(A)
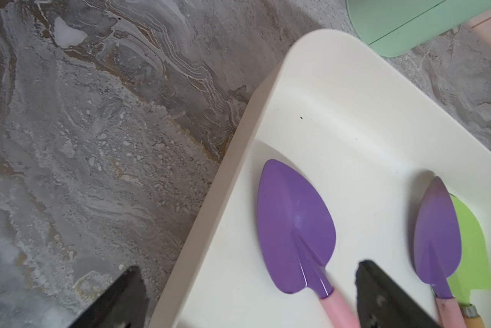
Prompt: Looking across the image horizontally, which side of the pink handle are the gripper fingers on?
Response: left

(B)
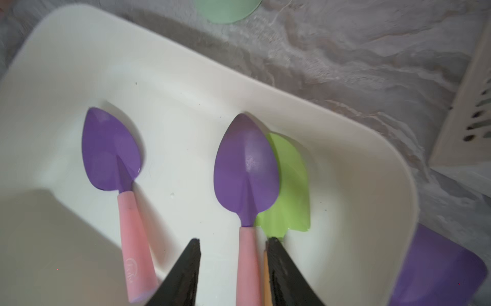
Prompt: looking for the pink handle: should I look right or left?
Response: left

